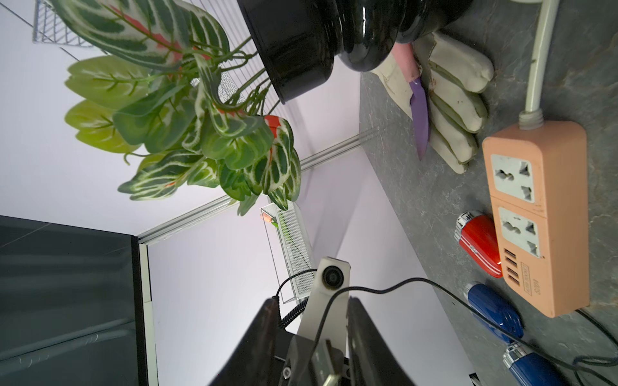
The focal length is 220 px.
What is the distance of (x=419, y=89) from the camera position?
28.0cm

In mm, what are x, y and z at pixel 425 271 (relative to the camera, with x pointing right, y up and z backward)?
(324, -220, -611)

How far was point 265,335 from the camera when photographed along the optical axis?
67 mm

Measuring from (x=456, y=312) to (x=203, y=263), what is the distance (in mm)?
812

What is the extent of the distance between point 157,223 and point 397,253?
3.018 feet

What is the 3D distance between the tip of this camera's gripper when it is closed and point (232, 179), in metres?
0.123

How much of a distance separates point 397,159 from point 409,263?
35.7 cm

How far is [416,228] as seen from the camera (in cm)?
54.9

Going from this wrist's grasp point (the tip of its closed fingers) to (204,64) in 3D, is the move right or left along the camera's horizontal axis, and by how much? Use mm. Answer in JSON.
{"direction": "left", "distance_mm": 63}

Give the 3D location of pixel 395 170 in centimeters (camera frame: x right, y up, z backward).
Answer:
(20.9, 4.1, -53.5)

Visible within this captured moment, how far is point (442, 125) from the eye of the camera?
0.265 m

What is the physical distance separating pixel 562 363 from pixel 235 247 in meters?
0.804

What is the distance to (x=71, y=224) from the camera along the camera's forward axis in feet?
2.270

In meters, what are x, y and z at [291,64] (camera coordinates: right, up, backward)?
(-0.015, 0.091, -0.171)

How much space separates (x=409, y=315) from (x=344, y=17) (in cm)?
72.9

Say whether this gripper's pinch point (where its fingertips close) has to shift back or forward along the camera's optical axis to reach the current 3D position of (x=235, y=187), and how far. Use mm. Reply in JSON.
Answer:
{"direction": "forward", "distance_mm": 95}

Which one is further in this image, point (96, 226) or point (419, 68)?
point (96, 226)

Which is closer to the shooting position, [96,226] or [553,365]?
[553,365]

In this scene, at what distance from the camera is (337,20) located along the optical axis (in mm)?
172

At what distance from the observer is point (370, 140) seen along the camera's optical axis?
639 mm

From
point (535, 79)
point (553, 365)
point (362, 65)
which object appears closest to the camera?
point (535, 79)

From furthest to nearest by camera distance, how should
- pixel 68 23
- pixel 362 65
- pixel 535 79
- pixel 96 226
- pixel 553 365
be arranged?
pixel 96 226, pixel 553 365, pixel 362 65, pixel 535 79, pixel 68 23

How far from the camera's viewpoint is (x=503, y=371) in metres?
0.391

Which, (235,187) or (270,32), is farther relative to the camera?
(235,187)

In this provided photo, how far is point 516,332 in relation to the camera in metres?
0.278

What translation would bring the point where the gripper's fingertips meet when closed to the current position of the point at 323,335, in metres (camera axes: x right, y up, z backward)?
(0.011, -0.067, -0.089)

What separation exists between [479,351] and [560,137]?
51.3 centimetres
